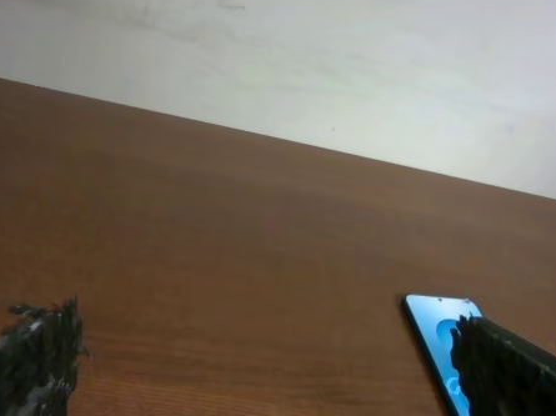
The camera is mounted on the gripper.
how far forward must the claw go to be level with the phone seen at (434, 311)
approx. 20.5 centimeters
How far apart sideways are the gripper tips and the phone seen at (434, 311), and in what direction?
14.1 centimeters to the right
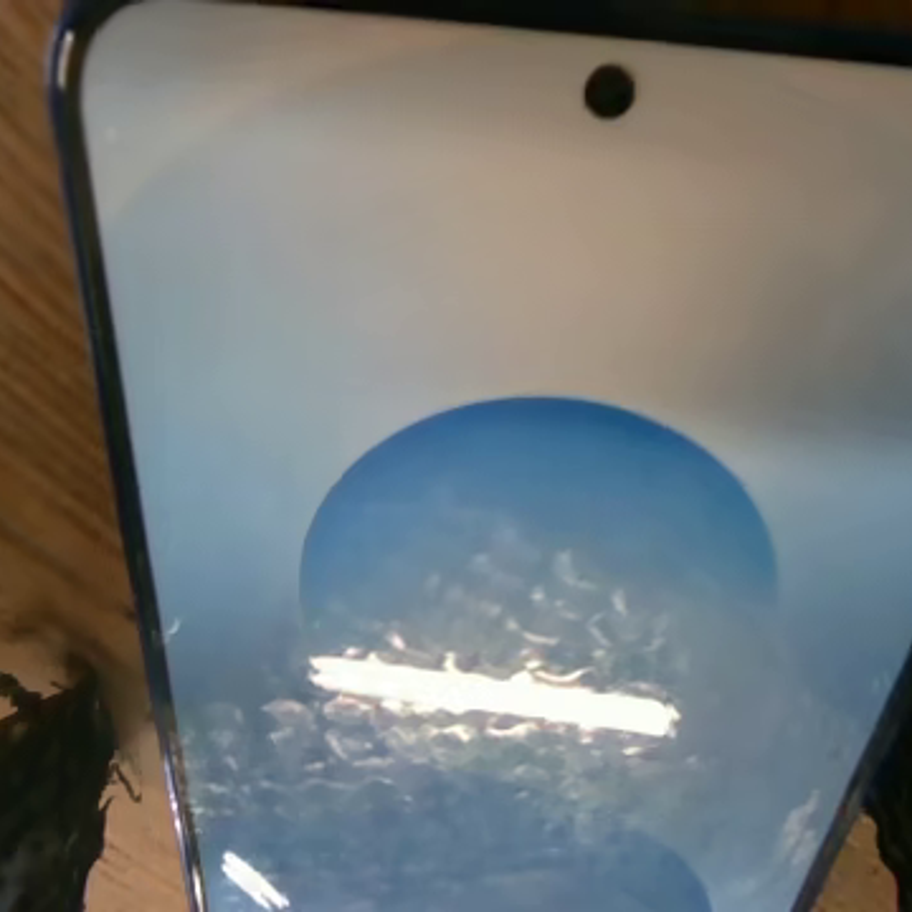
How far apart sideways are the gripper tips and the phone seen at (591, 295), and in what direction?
0.8 centimeters to the right
